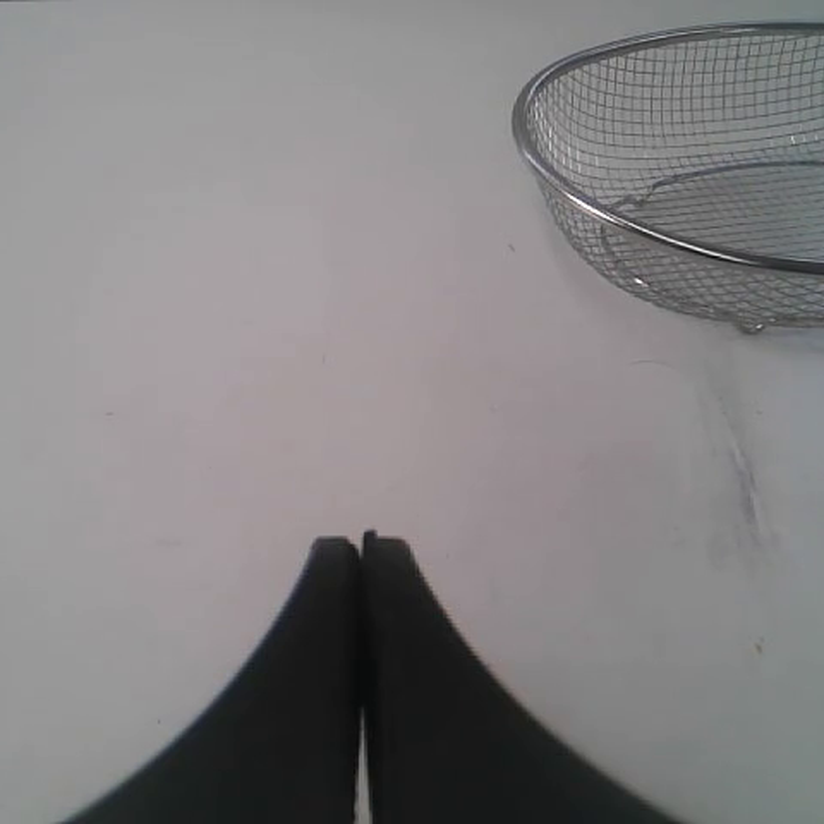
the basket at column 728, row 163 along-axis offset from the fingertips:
35.7 centimetres
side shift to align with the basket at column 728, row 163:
19.8 centimetres to the right
